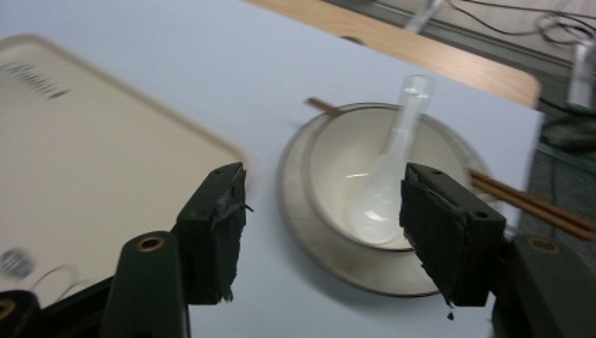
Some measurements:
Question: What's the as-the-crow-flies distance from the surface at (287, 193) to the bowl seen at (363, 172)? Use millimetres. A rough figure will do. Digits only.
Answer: 64

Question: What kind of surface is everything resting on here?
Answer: A pale, whitish-blue tabletop

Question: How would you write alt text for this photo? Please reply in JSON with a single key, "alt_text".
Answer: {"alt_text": "A black gripper over a white bowl and spoon set on a plate, with brown sticks beside them on a pale table."}

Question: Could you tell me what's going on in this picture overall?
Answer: A dark two-fingered gripper reaches in from the bottom of the view, over a pale tabletop. Between its fingers is a white bowl on a plate, with a white spoon in the bowl and brown sticks that look like chopsticks nearby. A cream tray-like object with rounded corners lies on the left, and some cables are visible in the upper right.

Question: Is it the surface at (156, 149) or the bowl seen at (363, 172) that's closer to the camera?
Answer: bowl seen at (363, 172)

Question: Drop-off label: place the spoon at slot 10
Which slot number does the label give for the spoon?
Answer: Slot 10

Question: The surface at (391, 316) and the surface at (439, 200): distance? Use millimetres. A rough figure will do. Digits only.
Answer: 188

